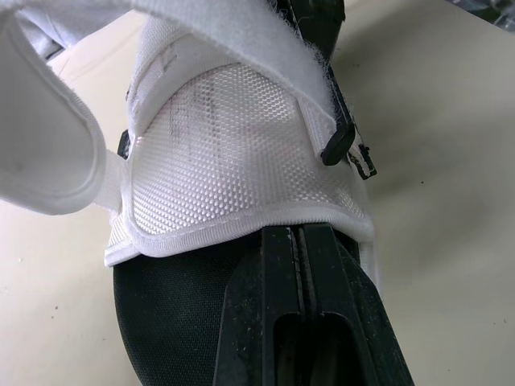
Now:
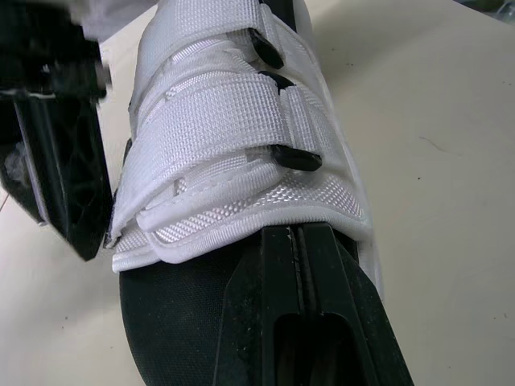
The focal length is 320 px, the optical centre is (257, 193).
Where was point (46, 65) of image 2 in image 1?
moved
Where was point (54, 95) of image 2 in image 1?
moved
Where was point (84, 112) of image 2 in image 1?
moved
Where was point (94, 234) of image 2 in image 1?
moved
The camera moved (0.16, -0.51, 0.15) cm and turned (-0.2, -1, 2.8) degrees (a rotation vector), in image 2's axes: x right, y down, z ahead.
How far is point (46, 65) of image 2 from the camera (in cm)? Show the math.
Same point in image 1: it moved, so can't triangulate
Depth by eye ≈ 10.5 cm
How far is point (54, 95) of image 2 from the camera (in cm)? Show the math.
Same point in image 1: it moved, so can't triangulate
Depth by eye ≈ 10.7 cm
